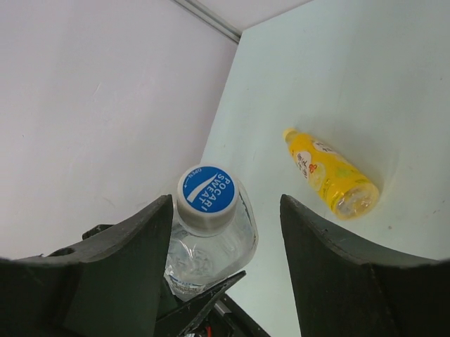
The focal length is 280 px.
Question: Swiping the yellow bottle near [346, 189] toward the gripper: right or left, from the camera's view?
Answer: left

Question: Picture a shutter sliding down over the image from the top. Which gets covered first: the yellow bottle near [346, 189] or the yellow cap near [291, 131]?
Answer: the yellow cap

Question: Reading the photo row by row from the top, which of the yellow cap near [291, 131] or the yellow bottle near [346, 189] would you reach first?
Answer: the yellow cap

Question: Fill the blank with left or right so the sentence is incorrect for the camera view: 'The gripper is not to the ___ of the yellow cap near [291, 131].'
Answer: left

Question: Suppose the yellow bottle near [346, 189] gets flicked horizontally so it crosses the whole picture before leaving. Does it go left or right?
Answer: left

